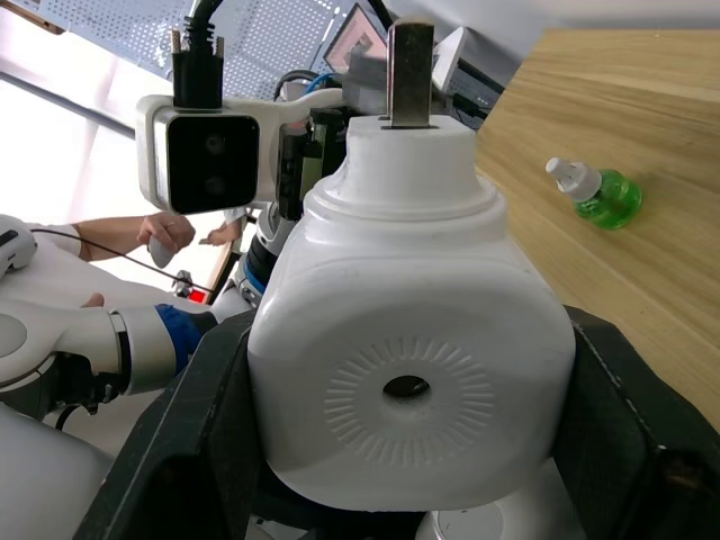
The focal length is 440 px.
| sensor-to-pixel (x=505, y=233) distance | 79 millimeters. |
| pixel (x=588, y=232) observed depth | 429 millimeters. |
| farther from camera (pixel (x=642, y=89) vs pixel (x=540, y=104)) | Pixel (x=540, y=104). |
